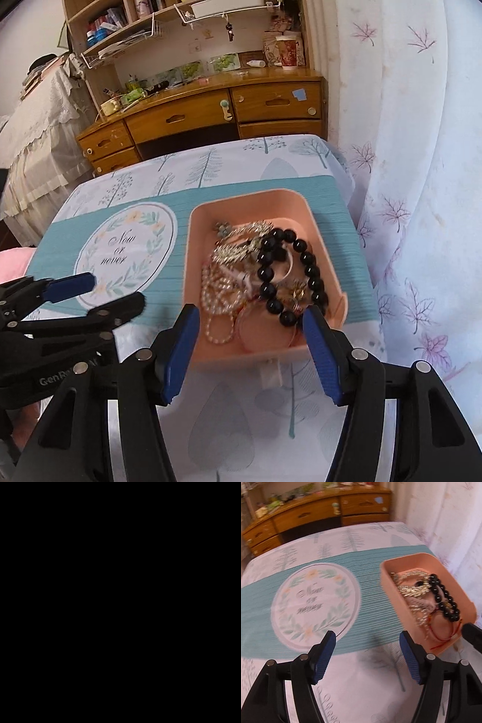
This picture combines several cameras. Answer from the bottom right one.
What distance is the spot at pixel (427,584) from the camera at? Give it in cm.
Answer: 19.3 centimetres
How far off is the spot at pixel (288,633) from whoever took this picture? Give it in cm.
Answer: 19.9 centimetres
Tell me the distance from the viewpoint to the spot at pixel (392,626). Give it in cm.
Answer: 19.9 centimetres
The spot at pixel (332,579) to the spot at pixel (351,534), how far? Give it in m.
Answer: 0.191 metres
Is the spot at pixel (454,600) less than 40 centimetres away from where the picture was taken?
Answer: yes
